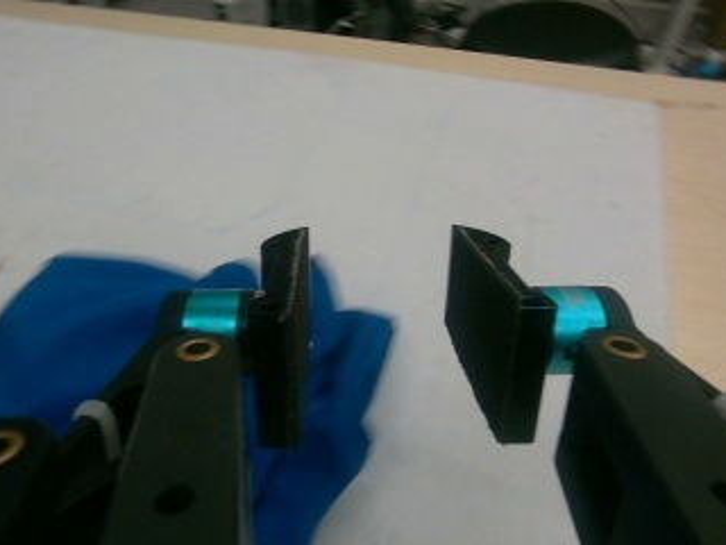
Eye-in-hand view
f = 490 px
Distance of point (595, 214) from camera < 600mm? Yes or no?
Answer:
yes
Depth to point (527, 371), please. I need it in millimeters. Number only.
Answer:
83
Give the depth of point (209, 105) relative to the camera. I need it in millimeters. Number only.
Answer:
336
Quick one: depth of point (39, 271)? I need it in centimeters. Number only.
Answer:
23.0
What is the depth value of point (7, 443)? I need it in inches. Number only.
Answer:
2.2
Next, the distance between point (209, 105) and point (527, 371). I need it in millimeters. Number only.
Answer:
316
